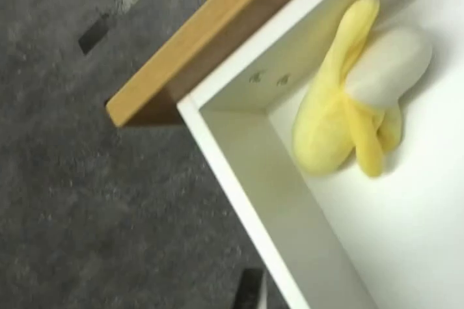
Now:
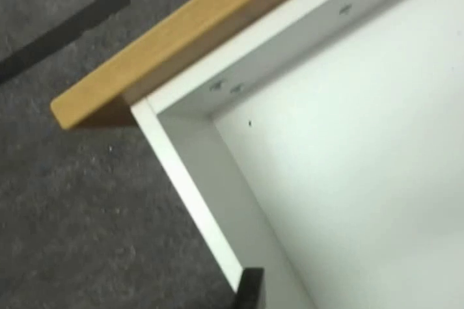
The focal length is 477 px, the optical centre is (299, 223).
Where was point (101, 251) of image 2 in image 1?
[212, 250]
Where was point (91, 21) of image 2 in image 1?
hidden
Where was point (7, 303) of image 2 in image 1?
[135, 297]
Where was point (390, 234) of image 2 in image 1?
[448, 224]
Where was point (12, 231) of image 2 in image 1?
[138, 232]
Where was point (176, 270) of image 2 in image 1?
hidden
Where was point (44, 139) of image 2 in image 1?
[162, 149]
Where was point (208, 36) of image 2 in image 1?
[232, 29]
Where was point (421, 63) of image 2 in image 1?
out of view
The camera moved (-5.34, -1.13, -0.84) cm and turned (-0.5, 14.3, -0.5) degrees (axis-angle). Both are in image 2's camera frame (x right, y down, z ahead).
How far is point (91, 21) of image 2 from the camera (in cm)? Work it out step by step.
Match in image 1: hidden, so can't triangulate
Estimated depth ~ 112.5 cm
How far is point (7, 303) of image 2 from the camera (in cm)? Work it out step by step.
Match in image 1: (135, 297)
Lens distortion: small
Corrected for the turn = (135, 297) rotated by (0.5, -14.3, 0.5) degrees = (-14, 300)
Parallax in x = -14 - 7 = -21 px
Pixels from centre = -14 - 299 = -313 px
Depth = (focal length * move right - pixels from centre * move ahead) / parallax = (477 * (-5.34) - (-313) * (-0.84)) / (-21) = (-2547.18 - 262.92) / (-21) = -2810.1 / (-21) = 133.8 cm
